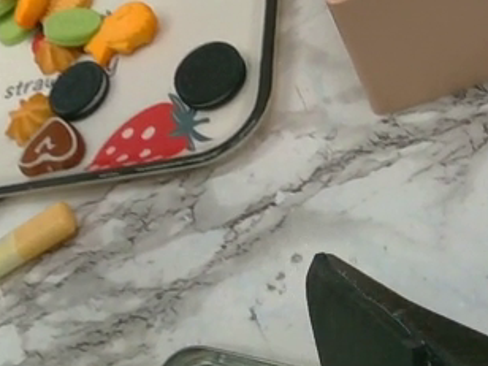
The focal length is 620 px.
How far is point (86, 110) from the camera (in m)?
0.43
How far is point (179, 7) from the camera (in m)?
0.44
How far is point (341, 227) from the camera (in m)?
0.31
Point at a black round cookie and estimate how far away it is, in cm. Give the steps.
Pixel: (211, 72)
Opposite edges: (184, 101), (236, 49)
Size in pixels = √((236 - 184)² + (101 - 49)²) = 74 px
Physical size ≈ 4.5 cm
Distance from the camera = focal length × physical size / size in pixels = 620 × 4.5 / 74 = 37.7 cm
